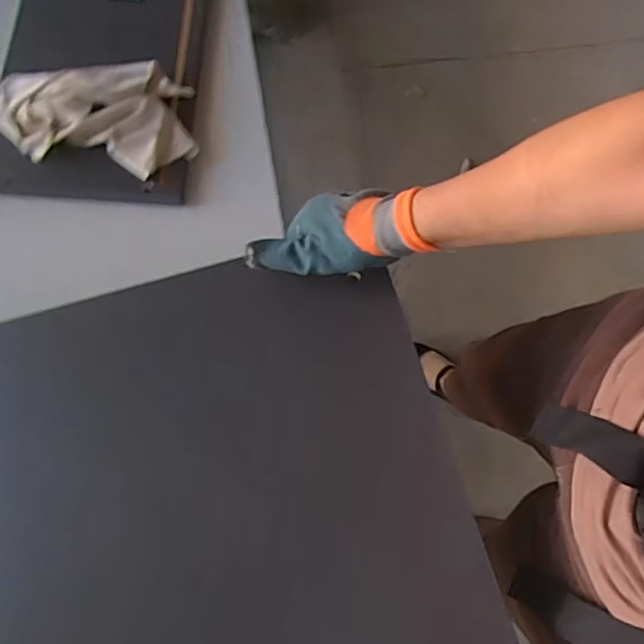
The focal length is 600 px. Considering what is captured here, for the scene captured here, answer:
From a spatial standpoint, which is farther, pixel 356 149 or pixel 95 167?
pixel 356 149

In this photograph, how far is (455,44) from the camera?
1.664 m

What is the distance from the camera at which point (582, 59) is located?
166.3 cm

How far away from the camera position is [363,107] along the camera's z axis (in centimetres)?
162.6

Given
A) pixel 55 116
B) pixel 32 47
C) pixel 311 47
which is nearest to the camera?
pixel 55 116

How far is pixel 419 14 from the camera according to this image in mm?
1673

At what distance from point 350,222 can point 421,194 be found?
0.064 metres

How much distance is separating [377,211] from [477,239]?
0.082 m

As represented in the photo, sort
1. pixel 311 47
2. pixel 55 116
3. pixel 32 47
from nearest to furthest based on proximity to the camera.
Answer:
pixel 55 116, pixel 32 47, pixel 311 47

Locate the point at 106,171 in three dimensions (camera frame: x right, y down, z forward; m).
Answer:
(-0.213, -0.149, 0.590)

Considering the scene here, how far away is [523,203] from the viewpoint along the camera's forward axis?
0.413m

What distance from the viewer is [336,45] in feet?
5.186

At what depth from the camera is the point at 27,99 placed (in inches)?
22.77

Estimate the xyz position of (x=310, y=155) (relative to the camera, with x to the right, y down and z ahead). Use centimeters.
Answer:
(-3.3, -48.4, 173.4)

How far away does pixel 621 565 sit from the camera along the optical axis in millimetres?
381

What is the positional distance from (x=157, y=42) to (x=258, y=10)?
0.565 m

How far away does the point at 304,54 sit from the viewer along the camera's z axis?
1.587 m

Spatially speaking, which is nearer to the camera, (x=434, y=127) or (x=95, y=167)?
(x=95, y=167)

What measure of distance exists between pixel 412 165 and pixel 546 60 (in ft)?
1.506

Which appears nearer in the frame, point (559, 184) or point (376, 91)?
point (559, 184)

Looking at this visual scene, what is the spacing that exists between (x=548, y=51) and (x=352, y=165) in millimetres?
631

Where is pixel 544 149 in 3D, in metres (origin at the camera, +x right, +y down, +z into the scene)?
(0.150, -0.116, 0.403)

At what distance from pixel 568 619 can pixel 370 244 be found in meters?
0.318
